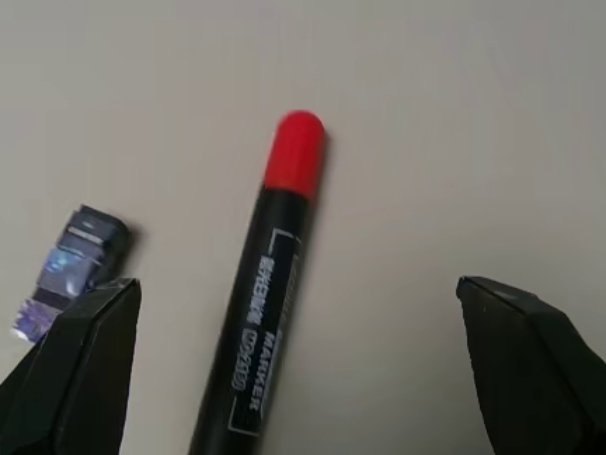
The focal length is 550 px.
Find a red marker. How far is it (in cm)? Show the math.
Location: (251, 343)
Opposite edges: (230, 298), (288, 313)
Span in the image = √((288 - 230)² + (313 - 298)²) = 60 px
Actual span ≈ 1.8 cm
Distance from the camera = focal length · actual span / span in the image = 550 · 1.8 / 60 = 16.5 cm
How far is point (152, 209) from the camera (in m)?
0.188
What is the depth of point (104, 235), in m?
0.178
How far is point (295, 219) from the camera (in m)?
0.174
